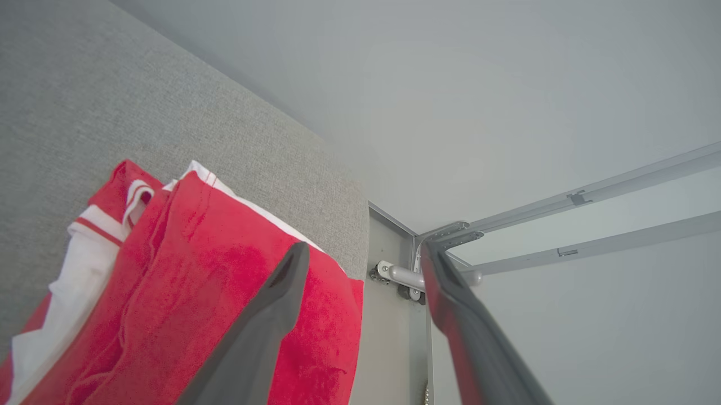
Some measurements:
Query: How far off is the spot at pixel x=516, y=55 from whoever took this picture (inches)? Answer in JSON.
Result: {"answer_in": 15.1}
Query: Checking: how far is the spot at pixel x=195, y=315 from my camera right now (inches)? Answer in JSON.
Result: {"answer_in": 6.5}
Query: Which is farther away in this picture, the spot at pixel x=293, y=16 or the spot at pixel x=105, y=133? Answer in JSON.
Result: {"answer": "spot at pixel x=293, y=16"}
